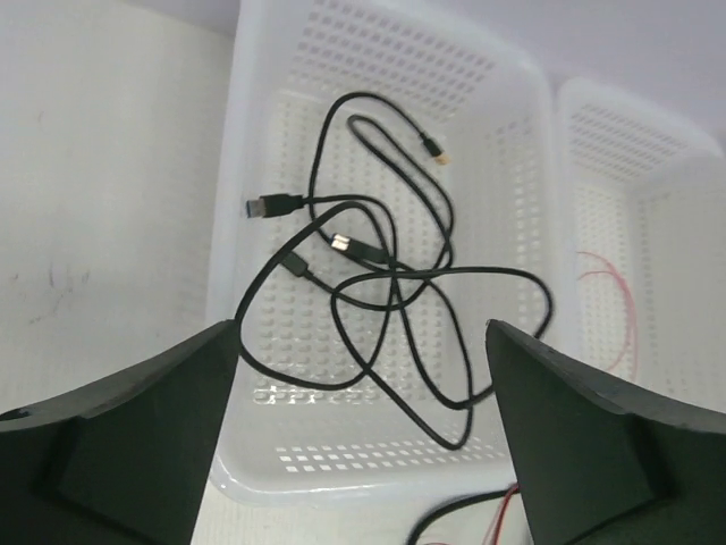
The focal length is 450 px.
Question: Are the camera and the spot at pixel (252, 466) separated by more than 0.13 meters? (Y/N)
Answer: Y

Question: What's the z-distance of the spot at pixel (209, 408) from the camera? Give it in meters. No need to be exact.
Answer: The estimated depth of the spot at pixel (209, 408) from the camera is 0.12 meters.

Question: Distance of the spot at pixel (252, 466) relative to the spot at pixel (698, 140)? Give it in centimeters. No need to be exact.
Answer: The distance from the spot at pixel (698, 140) to the spot at pixel (252, 466) is 56 centimeters.

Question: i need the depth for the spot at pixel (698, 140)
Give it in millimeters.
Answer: The distance between the lens and the spot at pixel (698, 140) is 491 millimeters.

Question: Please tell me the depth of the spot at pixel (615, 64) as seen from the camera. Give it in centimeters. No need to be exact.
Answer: Looking through the camera, the spot at pixel (615, 64) is about 40 centimeters away.

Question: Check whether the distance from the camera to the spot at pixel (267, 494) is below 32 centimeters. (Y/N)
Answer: Y

